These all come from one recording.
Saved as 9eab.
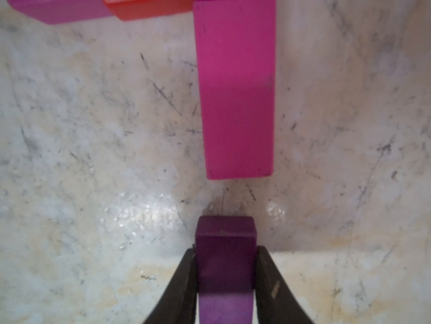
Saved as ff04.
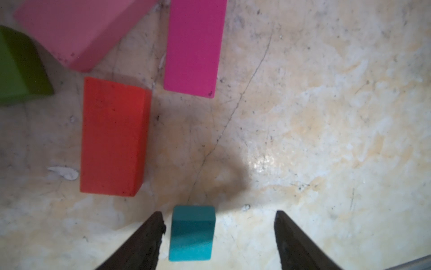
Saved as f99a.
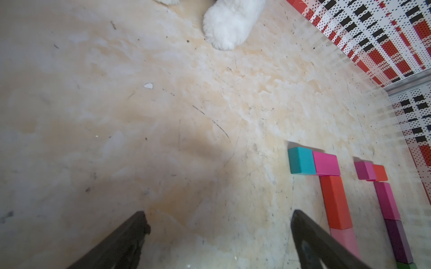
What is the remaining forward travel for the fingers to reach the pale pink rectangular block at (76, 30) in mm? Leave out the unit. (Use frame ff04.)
21
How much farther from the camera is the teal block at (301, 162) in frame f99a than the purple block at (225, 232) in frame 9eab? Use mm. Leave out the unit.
93
